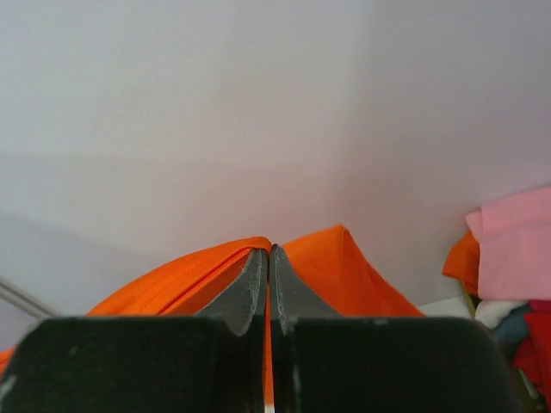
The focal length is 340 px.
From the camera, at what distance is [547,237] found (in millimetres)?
440

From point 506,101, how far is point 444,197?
0.160 m

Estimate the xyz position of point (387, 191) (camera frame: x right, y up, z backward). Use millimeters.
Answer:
(179, 25, -528)

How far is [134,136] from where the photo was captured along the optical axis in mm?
514

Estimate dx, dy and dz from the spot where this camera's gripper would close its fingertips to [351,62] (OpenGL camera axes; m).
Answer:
(0.098, 0.200, -0.265)

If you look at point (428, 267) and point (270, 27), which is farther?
point (428, 267)

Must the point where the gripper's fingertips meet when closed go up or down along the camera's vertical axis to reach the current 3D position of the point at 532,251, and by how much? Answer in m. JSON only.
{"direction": "down", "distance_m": 0.038}

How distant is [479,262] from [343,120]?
0.907ft

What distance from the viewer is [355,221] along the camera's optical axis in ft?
1.883

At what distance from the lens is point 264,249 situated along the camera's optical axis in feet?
0.465

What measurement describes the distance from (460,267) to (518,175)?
0.519ft

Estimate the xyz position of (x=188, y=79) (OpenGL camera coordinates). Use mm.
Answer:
(-114, 171, -449)

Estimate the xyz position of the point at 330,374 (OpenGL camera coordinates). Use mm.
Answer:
(5, -15, -30)

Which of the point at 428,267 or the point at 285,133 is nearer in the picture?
the point at 285,133

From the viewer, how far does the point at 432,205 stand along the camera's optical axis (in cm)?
53.5

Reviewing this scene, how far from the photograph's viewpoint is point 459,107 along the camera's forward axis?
434 mm

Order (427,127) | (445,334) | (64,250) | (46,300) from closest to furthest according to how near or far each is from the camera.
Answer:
(445,334) < (427,127) < (64,250) < (46,300)

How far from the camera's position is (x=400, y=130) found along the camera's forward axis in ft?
1.515

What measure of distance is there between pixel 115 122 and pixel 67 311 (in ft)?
2.061

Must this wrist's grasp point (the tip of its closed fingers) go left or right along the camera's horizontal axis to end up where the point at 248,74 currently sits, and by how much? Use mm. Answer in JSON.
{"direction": "left", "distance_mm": 31}

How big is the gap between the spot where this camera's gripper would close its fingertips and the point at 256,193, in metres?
0.413

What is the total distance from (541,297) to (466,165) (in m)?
0.194

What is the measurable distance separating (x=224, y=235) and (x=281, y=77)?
0.313m

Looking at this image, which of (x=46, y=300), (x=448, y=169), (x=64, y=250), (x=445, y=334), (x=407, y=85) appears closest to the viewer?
(x=445, y=334)

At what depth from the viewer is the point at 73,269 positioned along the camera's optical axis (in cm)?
75.6

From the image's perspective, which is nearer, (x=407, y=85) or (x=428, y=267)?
(x=407, y=85)

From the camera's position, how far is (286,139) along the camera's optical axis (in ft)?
1.610
